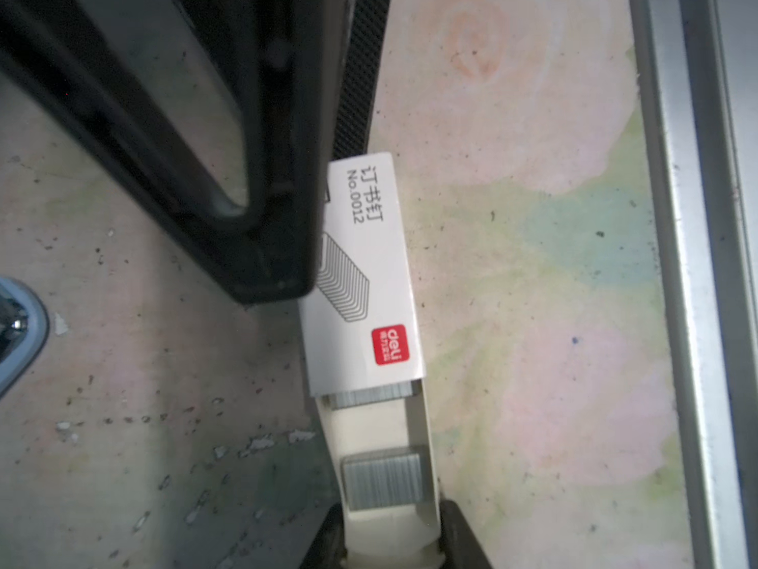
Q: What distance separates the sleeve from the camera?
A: 8.5 cm
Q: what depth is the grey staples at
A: 8.8 cm
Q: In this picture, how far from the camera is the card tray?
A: 9.2 cm
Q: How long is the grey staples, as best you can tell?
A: 2.3 cm
